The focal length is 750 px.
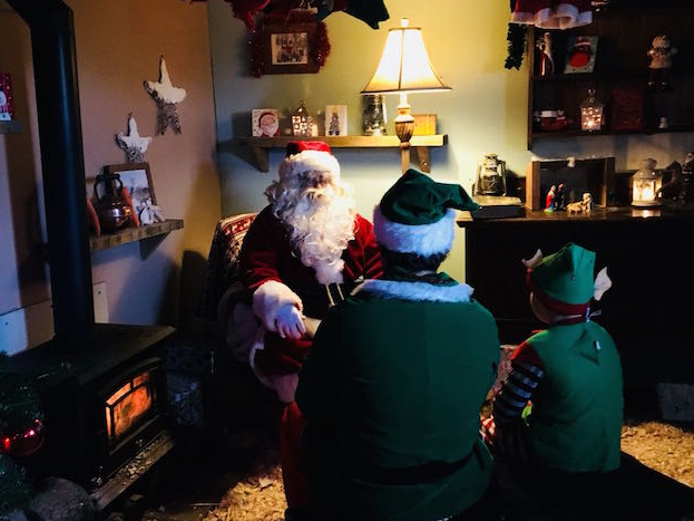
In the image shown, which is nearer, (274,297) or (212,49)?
(274,297)

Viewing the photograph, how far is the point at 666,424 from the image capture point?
3.39 meters

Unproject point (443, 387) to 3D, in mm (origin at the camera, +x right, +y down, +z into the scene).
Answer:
(226, 296, 1745)

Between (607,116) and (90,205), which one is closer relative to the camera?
(90,205)

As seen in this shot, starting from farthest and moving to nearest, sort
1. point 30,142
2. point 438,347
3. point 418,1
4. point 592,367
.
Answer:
point 418,1 → point 30,142 → point 592,367 → point 438,347

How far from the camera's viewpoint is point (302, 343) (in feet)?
9.43

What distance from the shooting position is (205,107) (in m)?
4.13

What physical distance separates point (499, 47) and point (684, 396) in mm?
1920

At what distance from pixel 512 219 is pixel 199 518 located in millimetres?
1853

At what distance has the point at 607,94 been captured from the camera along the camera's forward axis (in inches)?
149

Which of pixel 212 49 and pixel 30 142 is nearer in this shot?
pixel 30 142

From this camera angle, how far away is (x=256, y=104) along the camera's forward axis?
4181 mm

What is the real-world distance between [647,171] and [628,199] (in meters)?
0.20

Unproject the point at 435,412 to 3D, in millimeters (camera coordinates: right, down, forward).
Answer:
(205, 354, 1746)

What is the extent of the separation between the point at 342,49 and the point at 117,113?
53.0 inches

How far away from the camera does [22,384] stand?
172 centimetres

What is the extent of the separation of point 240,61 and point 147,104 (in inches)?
31.7

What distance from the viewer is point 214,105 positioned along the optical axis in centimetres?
423

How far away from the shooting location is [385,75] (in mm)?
3652

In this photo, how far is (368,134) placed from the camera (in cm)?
404

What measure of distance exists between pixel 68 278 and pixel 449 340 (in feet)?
4.70

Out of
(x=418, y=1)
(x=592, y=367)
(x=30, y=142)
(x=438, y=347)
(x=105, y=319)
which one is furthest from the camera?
(x=418, y=1)

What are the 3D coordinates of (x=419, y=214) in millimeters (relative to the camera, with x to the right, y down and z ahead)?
(170, -107, 1762)
